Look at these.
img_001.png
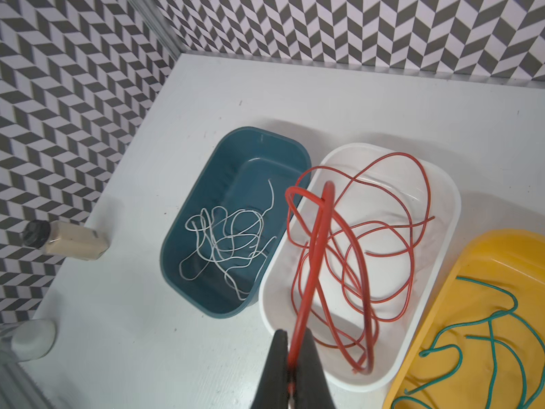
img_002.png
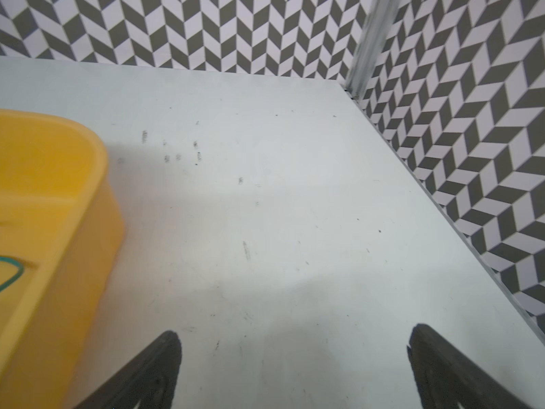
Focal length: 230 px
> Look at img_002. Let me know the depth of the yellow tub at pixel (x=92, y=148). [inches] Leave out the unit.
6.6
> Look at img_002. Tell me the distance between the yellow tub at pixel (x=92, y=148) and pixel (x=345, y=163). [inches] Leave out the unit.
11.1
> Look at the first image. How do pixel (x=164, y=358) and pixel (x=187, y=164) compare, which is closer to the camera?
pixel (x=164, y=358)
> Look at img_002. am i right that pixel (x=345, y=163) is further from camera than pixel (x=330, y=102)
No.
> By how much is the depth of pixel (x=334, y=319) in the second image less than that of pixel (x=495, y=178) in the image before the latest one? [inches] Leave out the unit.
4.6
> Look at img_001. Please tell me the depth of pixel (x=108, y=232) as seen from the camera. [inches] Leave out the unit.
19.8
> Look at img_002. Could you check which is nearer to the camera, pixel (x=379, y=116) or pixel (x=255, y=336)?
pixel (x=255, y=336)
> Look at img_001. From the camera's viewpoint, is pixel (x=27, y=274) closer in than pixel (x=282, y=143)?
No.
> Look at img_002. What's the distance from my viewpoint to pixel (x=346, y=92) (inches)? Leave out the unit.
20.2
